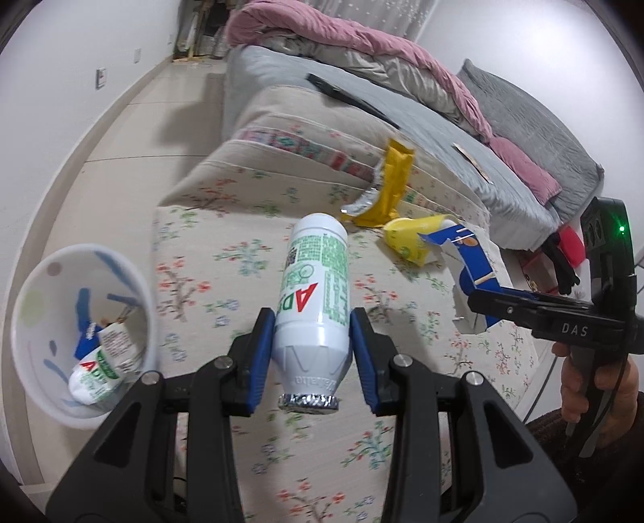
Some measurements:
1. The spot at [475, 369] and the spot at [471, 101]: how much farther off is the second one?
828 mm
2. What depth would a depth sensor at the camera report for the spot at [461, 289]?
177 mm
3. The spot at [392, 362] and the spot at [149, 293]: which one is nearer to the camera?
The spot at [392, 362]
